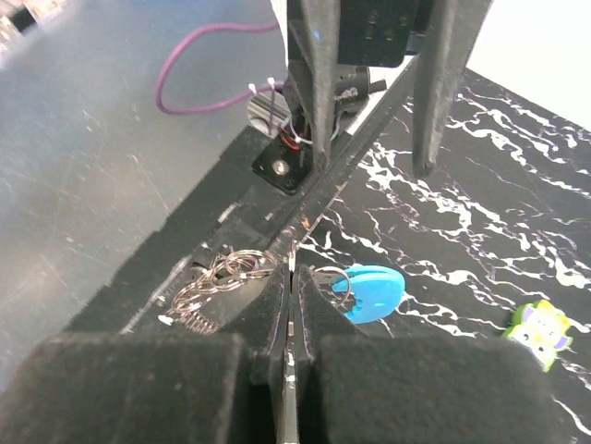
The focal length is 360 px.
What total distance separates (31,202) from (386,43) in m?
0.45

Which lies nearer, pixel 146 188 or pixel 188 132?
pixel 146 188

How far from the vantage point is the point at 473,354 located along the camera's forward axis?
32mm

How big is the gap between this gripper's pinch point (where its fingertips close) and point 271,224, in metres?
0.30

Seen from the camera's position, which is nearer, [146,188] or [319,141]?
[319,141]

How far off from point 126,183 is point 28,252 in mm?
134

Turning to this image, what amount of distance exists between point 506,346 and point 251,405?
0.103 ft

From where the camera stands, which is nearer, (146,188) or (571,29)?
(146,188)

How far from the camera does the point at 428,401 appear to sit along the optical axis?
0.097 feet

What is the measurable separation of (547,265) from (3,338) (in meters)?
0.62

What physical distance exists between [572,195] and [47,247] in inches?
26.21

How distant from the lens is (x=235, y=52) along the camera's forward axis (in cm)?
55.0

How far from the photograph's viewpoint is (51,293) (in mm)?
396

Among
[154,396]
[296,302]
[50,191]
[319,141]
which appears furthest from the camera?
[50,191]

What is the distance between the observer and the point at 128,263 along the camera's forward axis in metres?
0.41

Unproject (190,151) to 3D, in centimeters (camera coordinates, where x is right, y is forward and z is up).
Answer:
(-13.9, 47.7, 9.8)

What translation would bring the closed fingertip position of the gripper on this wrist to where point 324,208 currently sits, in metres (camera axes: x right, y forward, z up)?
(0.037, 0.305, 0.041)

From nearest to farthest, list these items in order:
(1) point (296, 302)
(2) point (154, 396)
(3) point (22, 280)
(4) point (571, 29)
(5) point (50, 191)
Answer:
(2) point (154, 396) → (1) point (296, 302) → (3) point (22, 280) → (5) point (50, 191) → (4) point (571, 29)

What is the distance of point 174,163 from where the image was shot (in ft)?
1.54

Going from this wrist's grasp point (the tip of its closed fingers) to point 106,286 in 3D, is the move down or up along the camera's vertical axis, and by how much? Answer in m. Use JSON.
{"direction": "down", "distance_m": 0.048}

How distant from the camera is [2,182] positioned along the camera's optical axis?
446 mm

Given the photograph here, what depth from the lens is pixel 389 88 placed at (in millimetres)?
538

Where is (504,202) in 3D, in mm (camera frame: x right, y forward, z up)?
(273, 470, 31)

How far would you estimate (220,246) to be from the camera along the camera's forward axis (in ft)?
1.41

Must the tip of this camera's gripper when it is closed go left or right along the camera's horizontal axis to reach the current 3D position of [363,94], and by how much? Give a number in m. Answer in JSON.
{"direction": "right", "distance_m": 0.074}

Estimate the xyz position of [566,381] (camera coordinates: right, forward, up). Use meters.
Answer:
(0.292, 0.387, -0.168)

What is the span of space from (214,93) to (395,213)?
30.3cm
